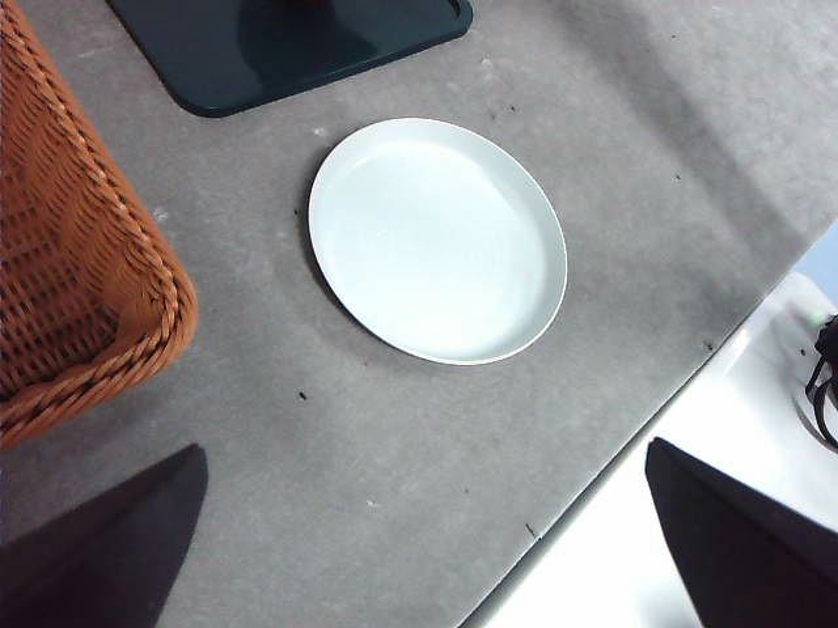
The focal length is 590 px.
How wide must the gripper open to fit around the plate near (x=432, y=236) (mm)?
189 mm.
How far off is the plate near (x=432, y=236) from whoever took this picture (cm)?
41.7 cm.
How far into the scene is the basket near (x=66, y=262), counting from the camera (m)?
0.318 m.
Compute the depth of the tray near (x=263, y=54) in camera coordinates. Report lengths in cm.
42.1 cm.
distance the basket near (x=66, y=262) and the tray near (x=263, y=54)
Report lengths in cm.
20.2 cm.
